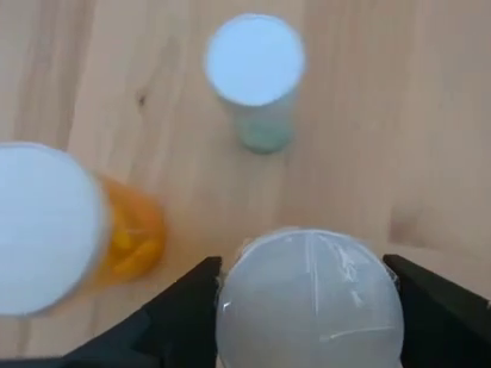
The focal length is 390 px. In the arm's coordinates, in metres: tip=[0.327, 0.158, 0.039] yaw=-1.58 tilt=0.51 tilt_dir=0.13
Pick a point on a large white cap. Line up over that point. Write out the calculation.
Large white cap: pixel (310, 324)
Where the gripper would land: (308, 276)
Error right in the image ≈ 0.000 m
Error up in the image ≈ -0.009 m
Image right, in the arm's axes = (cos(yaw), sin(yaw)) = (cos(-1.58), sin(-1.58)) = (-0.009, -1.000)
Image up, in the arm's axes = (-sin(yaw), cos(yaw)) = (1.000, -0.009)
Move = error right × image right + error up × image up = 0.000 × (-0.009, -1.000) + (-0.009) × (1.000, -0.009) = (-0.009, 0.000) m
Target = tip + move = (0.327, 0.158) + (-0.009, 0.000) = (0.318, 0.158) m
Distance to move = √((-0.009)² + 0.000²) = 0.009 m
Already lined up (within 0.02 m)? 0.009 < 0.02, so yes
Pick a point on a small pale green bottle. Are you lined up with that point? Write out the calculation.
Small pale green bottle: pixel (253, 68)
Where the gripper would land: (308, 276)
Error right in the image ≈ -0.013 m
Error up in the image ≈ 0.051 m
Image right, in the arm's axes = (cos(yaw), sin(yaw)) = (cos(-1.58), sin(-1.58)) = (-0.009, -1.000)
Image up, in the arm's axes = (-sin(yaw), cos(yaw)) = (1.000, -0.009)
Move = error right × image right + error up × image up = -0.013 × (-0.009, -1.000) + 0.051 × (1.000, -0.009) = (0.051, 0.013) m
Target = tip + move = (0.327, 0.158) + (0.051, 0.013) = (0.378, 0.171) m
Distance to move = √(0.051² + 0.013²) = 0.053 m
Lined up (within 0.02 m)? 0.053 ≥ 0.02, so no
